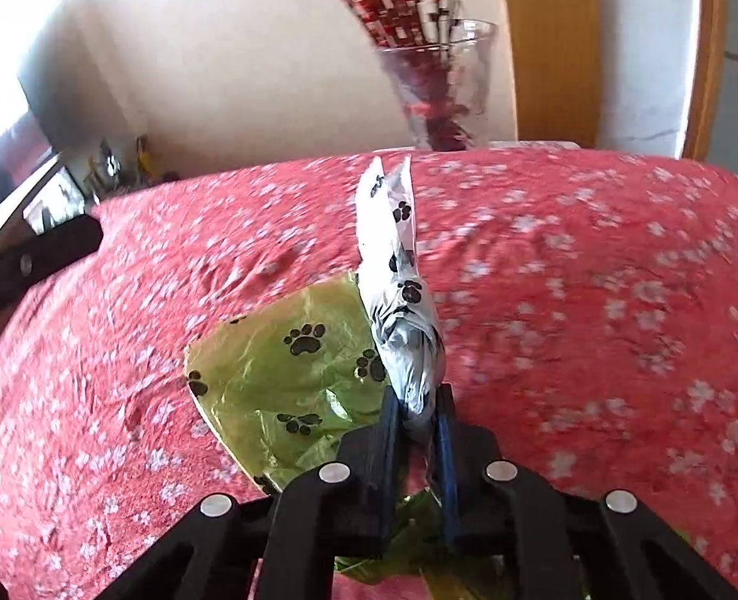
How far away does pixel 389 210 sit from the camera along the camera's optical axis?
13.1 cm

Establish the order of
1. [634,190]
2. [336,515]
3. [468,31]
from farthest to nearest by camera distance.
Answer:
1. [468,31]
2. [634,190]
3. [336,515]

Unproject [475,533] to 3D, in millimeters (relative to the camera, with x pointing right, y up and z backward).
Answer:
(19, -45, -63)

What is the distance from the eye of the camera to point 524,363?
0.429 feet

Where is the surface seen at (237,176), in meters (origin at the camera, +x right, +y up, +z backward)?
(-0.112, 0.102, -0.300)

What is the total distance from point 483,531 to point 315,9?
79.1 cm

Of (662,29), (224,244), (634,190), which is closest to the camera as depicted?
(634,190)

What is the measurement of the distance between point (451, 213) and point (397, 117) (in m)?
0.634

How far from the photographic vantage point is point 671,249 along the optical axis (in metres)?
0.139

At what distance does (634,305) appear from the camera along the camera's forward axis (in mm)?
129

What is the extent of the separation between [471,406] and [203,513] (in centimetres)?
9.4

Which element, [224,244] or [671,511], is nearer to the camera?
[671,511]

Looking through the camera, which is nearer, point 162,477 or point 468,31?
point 162,477

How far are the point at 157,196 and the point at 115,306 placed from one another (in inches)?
5.73

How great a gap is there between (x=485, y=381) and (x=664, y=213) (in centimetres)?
13.2

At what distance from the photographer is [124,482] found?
14.5 cm

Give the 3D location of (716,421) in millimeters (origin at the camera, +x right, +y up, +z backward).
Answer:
(119, -44, -89)

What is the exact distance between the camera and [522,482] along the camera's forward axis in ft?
0.231

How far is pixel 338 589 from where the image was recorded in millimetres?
99

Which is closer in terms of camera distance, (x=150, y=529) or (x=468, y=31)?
(x=150, y=529)

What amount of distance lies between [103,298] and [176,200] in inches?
4.41

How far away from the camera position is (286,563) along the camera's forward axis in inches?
2.10

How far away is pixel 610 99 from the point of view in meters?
0.555
